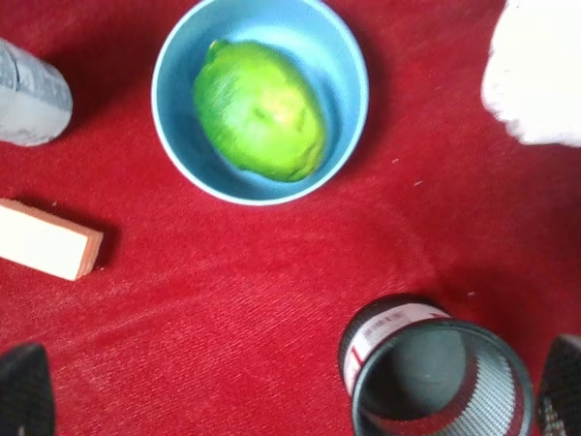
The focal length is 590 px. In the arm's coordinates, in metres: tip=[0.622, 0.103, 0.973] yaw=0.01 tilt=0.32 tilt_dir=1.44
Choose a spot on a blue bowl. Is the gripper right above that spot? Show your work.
Blue bowl: pixel (302, 28)
Spot straight below the gripper: (262, 251)
Offset right in the picture ≈ 0.024 m
Offset up in the picture ≈ 0.130 m
Picture right, in the arm's axes = (cos(yaw), sin(yaw)) = (cos(0.01), sin(0.01)) = (1.000, 0.010)
Picture up, in the arm's axes = (-sin(yaw), cos(yaw)) = (-0.010, 1.000)
Move = offset right × picture right + offset up × picture up = 0.024 × (1.000, 0.010) + 0.130 × (-0.010, 1.000) = (0.023, 0.130) m
Goal = tip + move = (0.622, 0.103) + (0.023, 0.130) = (0.645, 0.233) m
Length of the move = √(0.023² + 0.130²) = 0.132 m
Lined up (within 0.02 m)? 0.132 ≥ 0.02, so no
